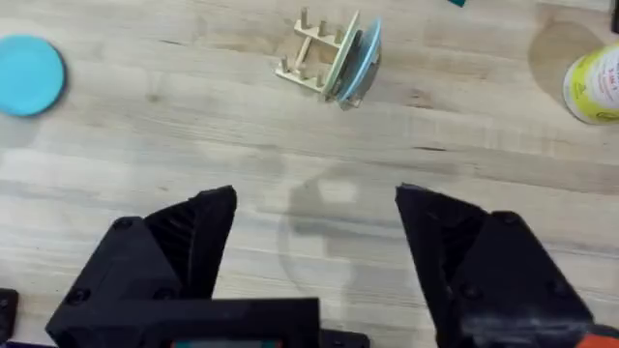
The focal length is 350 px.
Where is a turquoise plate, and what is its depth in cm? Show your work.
Location: (29, 74)
Endpoints: (33, 36), (33, 115)
Size in the image = 115 - 36 = 79 px
True size: about 11.3 cm
Depth = focal length * true size / size in the image = 350 * 11.3 / 79 = 50.1 cm
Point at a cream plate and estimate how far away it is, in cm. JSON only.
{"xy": [343, 56], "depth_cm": 40.4}
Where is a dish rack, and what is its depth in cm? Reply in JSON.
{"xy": [315, 61], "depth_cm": 51.4}
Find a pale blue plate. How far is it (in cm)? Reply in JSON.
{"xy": [367, 61], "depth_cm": 39.7}
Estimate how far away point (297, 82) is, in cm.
50.0
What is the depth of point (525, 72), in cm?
52.4
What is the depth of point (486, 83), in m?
0.522
